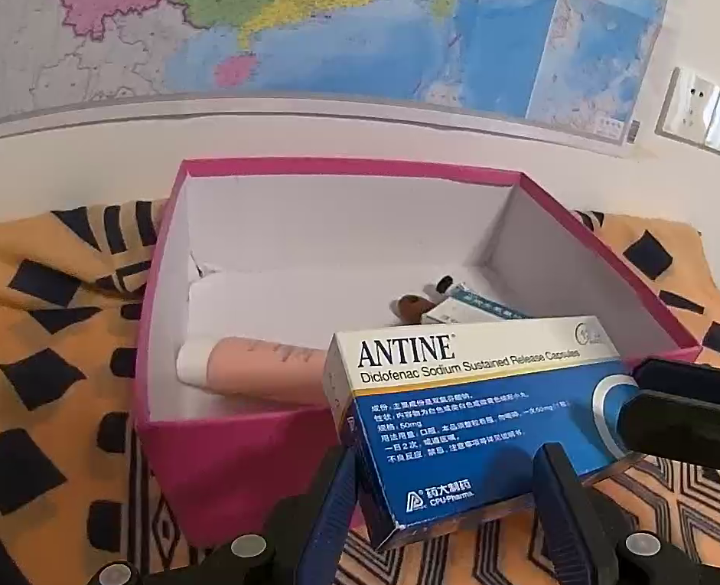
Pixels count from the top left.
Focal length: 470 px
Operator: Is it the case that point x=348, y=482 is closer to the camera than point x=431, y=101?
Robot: Yes
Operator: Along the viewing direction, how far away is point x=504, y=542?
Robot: 223 mm
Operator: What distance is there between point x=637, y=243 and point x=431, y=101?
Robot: 294 mm
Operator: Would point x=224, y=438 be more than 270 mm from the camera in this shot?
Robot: No
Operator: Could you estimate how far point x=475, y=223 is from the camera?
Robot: 421 mm
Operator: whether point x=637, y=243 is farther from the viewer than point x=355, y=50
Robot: Yes
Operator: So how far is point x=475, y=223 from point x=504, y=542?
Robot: 283 mm
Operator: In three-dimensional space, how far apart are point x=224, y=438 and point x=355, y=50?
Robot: 329 mm
